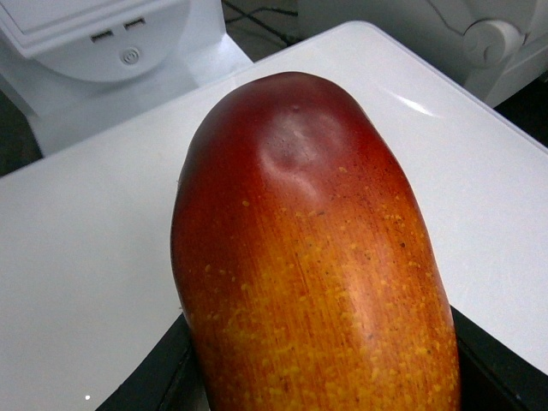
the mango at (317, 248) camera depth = 6.3 cm
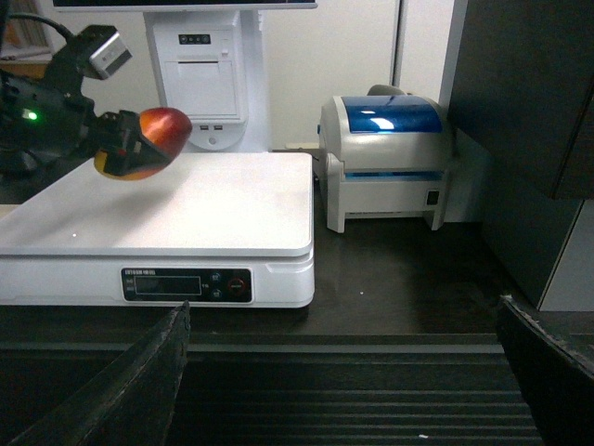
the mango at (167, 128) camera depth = 39.2 cm
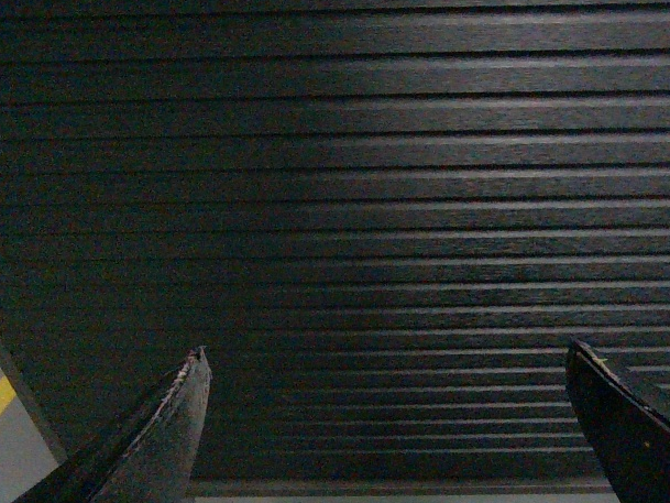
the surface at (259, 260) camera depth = 32.1 cm
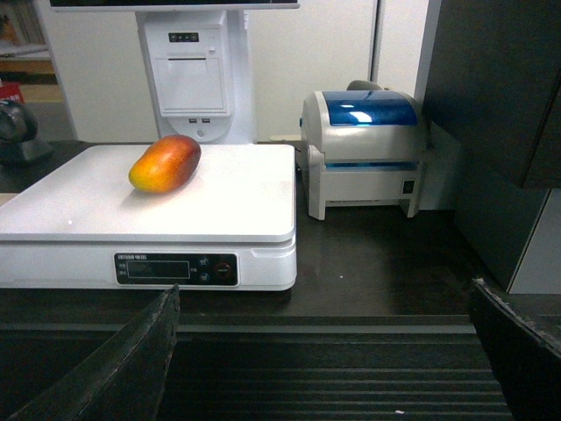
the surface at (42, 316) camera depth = 38.2 cm
